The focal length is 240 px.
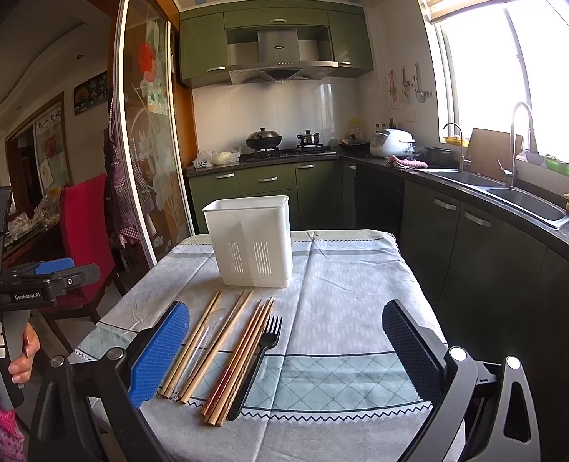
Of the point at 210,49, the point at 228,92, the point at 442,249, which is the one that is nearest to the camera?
the point at 442,249

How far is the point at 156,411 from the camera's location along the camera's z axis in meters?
0.19

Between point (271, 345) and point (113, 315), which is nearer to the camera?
point (271, 345)

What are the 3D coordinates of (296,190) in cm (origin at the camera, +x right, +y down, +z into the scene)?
(9.6, -33.5, 194.7)

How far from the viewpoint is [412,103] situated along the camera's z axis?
1.51 m

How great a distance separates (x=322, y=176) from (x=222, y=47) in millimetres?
1477

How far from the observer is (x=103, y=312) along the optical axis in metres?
1.37

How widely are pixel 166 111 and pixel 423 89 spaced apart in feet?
6.27

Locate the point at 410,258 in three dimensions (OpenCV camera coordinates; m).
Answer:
(0.661, 0.140, 1.111)

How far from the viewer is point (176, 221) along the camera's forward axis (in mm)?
1503

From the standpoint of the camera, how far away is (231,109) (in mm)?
2109

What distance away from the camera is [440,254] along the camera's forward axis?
85.8 centimetres

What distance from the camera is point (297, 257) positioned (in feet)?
1.74

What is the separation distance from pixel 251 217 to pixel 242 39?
7.676 feet

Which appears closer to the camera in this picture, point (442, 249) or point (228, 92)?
point (442, 249)

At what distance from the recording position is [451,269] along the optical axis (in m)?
0.79

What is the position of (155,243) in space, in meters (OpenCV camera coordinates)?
(-0.687, 0.061, 1.132)

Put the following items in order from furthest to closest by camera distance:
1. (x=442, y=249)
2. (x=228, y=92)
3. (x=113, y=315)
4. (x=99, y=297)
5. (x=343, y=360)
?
1. (x=228, y=92)
2. (x=99, y=297)
3. (x=442, y=249)
4. (x=113, y=315)
5. (x=343, y=360)

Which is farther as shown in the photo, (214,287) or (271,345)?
(214,287)

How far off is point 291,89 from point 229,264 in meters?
2.27

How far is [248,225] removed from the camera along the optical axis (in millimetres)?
381

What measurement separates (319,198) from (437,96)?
4.290 ft

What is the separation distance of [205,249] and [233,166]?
4.339ft
